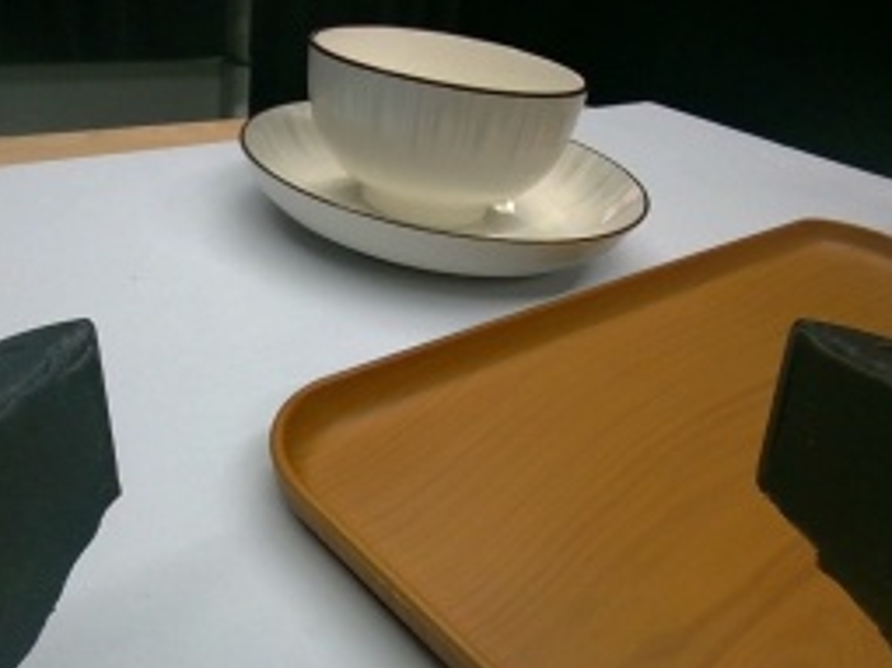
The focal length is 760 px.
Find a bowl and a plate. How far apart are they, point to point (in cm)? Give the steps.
Bowl: pixel (442, 110), depth ≈ 27.2 cm
Plate: pixel (526, 246), depth ≈ 27.2 cm
Offset in the image plane ≈ 5.7 cm
Depth offset = 27.2 − 27.2 = 0.0 cm
Distance = √(offset in the image plane² + depth offset²) = √(5.7² + 0.0²) = 5.7 cm
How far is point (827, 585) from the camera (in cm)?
18.5
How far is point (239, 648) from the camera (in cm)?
14.9
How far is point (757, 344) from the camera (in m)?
0.293
